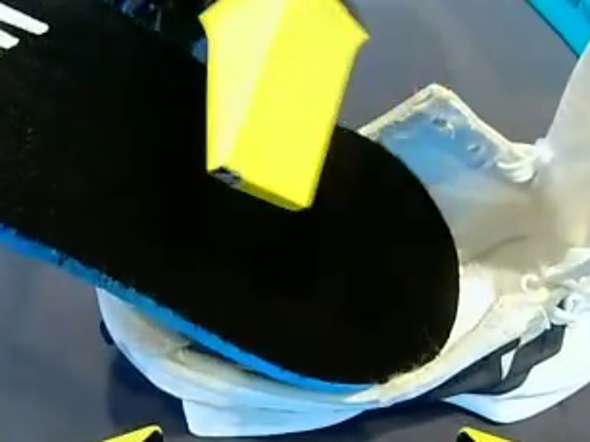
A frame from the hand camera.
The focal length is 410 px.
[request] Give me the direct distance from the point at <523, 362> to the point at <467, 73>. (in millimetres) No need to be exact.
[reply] About 271 millimeters.
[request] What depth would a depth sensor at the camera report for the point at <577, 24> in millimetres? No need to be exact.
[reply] About 340 millimeters.
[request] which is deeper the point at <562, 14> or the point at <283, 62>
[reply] The point at <562, 14>.
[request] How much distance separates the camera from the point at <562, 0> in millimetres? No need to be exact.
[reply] About 356 millimeters.
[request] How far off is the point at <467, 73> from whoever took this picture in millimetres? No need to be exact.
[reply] About 321 millimeters.
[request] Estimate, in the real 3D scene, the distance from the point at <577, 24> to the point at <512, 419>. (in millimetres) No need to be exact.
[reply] About 434 millimeters.
